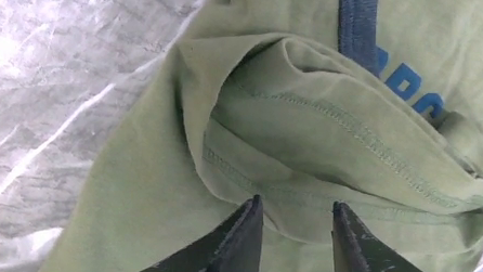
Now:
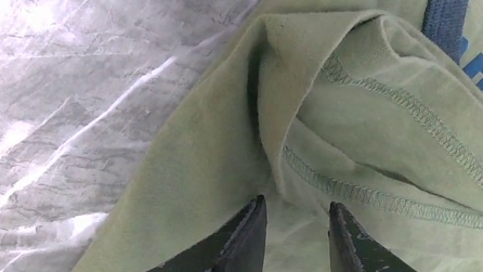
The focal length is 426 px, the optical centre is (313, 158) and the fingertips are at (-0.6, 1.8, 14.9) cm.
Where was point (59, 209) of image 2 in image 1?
[17, 226]
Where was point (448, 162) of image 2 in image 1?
[378, 163]
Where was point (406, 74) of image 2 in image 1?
[321, 86]
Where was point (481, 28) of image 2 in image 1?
[399, 41]
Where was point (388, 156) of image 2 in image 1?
[321, 162]
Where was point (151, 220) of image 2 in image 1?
[100, 231]
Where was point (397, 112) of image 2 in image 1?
[324, 121]
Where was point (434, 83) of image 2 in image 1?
[352, 93]
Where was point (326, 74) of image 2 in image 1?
[243, 90]
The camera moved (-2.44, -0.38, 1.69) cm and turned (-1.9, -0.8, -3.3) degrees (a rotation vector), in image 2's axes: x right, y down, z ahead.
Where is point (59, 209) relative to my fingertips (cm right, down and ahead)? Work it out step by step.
Match in image 1: (17, 226)
Lens distortion: small
Corrected for the turn = (17, 226) rotated by (1.9, 0.8, 3.3) degrees = (24, 194)
Disparity in x = 24 - 59 = -35 px
Pixels from centre = 24 - 313 = -289 px
Depth = (focal length * move right - pixels from centre * move ahead) / disparity = (426 * (-2.44) - (-289) * 1.69) / (-35) = (-1039.44 - (-488.41)) / (-35) = -551.03 / (-35) = 15.7 cm
Right of the camera ≈ -9.5 cm
Down from the camera ≈ 1.9 cm
From the fingertips = (right, down, depth) - fingertips = (-9.5, 1.9, 15.7) - (-0.6, 1.8, 14.9) = (-8.9, 0.1, 0.8) cm
Between the fingers? no
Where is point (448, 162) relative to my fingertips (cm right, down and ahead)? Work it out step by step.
Match in image 1: (378, 163)
Lens distortion: small
Corrected for the turn = (378, 163) rotated by (1.9, 0.8, 3.3) degrees = (384, 153)
Disparity in x = 384 - 448 = -64 px
Pixels from centre = 384 - 313 = 71 px
Depth = (focal length * move right - pixels from centre * move ahead) / disparity = (426 * (-2.44) - 71 * 1.69) / (-64) = (-1039.44 - 119.99) / (-64) = -1159.43 / (-64) = 18.1 cm
Right of the camera = (x - centre x) * depth / focal length = (448 - 313) * 18.1 / 426 = 5.7 cm
Down from the camera = (y - centre y) * depth / focal length = (162 - 158) * 18.1 / 426 = 0.2 cm
From the fingertips = (right, down, depth) - fingertips = (5.7, 0.2, 18.1) - (-0.6, 1.8, 14.9) = (6.3, -1.6, 3.2) cm
Between the fingers? no
